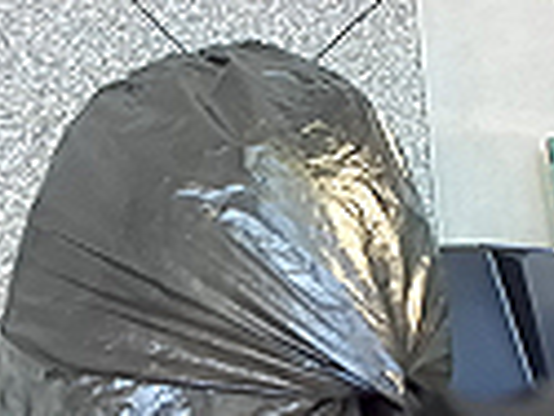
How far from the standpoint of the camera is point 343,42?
912 mm

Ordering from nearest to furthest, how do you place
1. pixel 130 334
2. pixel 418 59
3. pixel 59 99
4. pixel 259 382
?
pixel 259 382
pixel 130 334
pixel 59 99
pixel 418 59

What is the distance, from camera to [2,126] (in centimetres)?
73.4

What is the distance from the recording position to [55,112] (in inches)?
29.58

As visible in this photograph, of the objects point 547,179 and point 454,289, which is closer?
point 454,289

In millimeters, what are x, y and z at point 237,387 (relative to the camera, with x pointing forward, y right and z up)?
(126, -12, -56)

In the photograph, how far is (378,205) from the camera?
0.154m

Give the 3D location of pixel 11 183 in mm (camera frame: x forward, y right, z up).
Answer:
(711, -442, 41)

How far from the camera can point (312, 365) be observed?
0.123m

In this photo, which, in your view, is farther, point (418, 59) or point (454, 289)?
point (418, 59)

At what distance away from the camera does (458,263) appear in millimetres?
601

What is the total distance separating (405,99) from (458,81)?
0.162 metres

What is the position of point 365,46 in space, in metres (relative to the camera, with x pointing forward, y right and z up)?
(0.921, 0.207, 0.377)

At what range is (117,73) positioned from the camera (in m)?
0.793

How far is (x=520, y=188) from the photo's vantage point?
944mm

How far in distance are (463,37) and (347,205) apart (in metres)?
1.038

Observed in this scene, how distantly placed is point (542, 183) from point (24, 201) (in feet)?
3.670

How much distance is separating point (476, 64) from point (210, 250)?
3.474ft

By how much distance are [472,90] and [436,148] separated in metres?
0.194

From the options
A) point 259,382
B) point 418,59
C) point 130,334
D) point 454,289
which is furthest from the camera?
point 418,59

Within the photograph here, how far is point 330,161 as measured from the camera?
0.520 ft

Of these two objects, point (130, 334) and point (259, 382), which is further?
point (130, 334)

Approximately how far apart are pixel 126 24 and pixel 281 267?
2.750 ft
